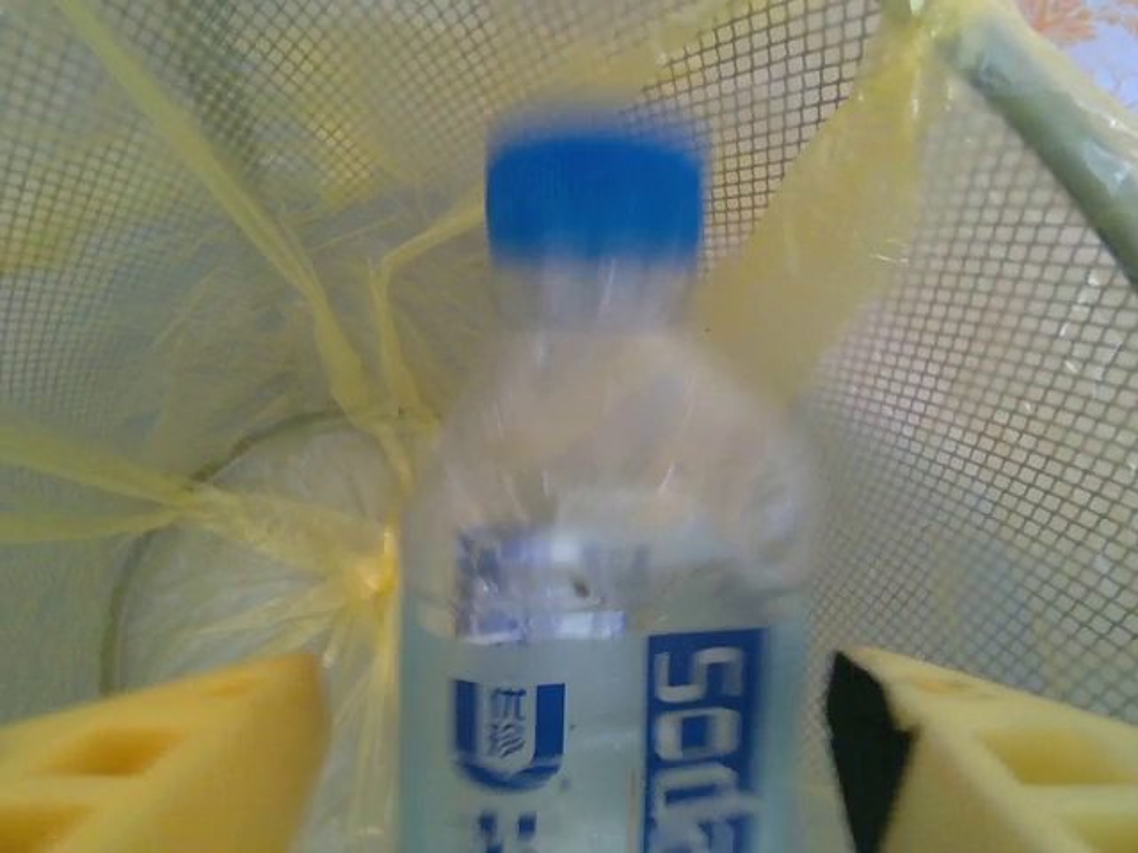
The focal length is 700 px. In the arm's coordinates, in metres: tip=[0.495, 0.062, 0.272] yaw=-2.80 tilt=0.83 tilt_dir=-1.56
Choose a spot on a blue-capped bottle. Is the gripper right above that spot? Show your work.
Blue-capped bottle: at (607, 550)
Where the gripper would land: (396, 666)
Error right in the image ≈ 0.003 m
Error up in the image ≈ 0.017 m
Image right, in the arm's axes = (cos(yaw), sin(yaw)) = (cos(-2.80), sin(-2.80)) = (-0.942, -0.335)
Image up, in the arm's axes = (-sin(yaw), cos(yaw)) = (0.335, -0.942)
Move = error right * image right + error up * image up = 0.003 * (-0.942, -0.335) + 0.017 * (0.335, -0.942) = (0.003, -0.017) m
New position = tip + move = (0.495, 0.062) + (0.003, -0.017) = (0.498, 0.045) m
Length of the move = sqrt(0.003^2 + (-0.017)^2) = 0.017 m
Lined up (within 0.02 m)? 0.017 < 0.02, so yes
